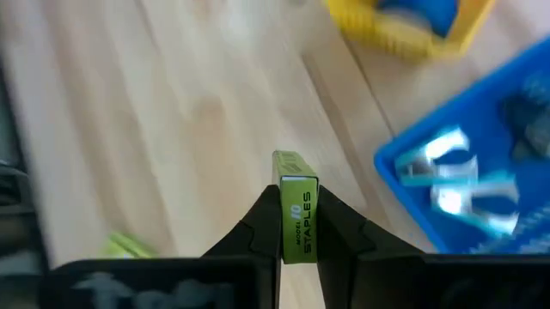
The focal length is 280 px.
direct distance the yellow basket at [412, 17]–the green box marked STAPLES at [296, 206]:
181 mm
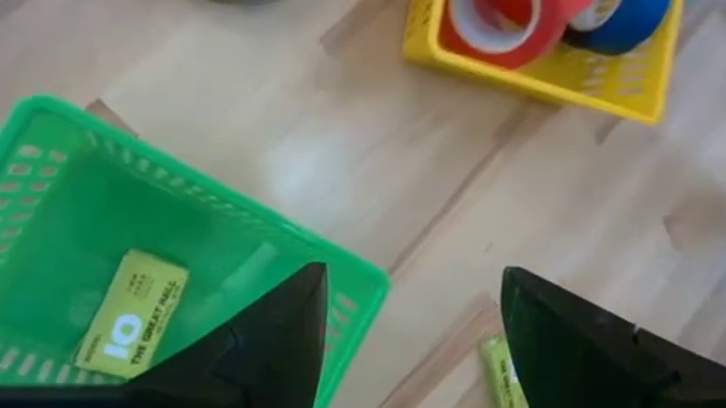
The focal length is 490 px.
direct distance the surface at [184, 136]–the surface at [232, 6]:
66 mm
